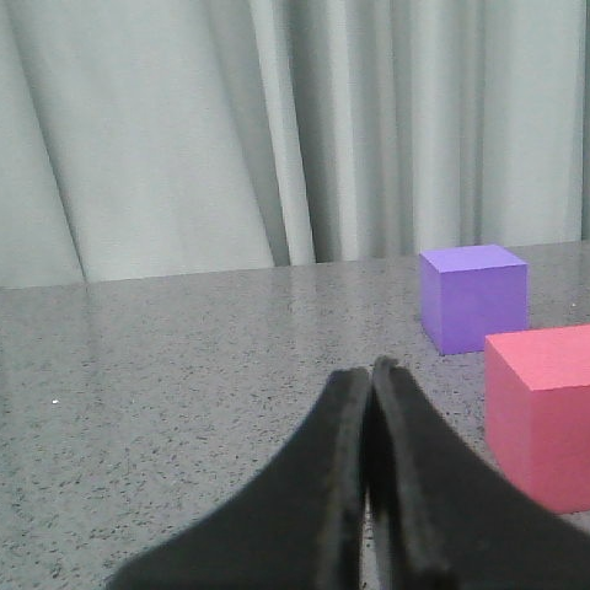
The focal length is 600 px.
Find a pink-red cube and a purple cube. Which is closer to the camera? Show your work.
Pink-red cube: at (578, 414), depth: about 24.1 cm
Purple cube: at (473, 285), depth: about 40.0 cm
Comparison: 24.1 < 40.0
Closer to the camera: pink-red cube
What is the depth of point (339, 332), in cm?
46.3
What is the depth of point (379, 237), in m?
0.69
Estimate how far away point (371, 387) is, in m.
0.11
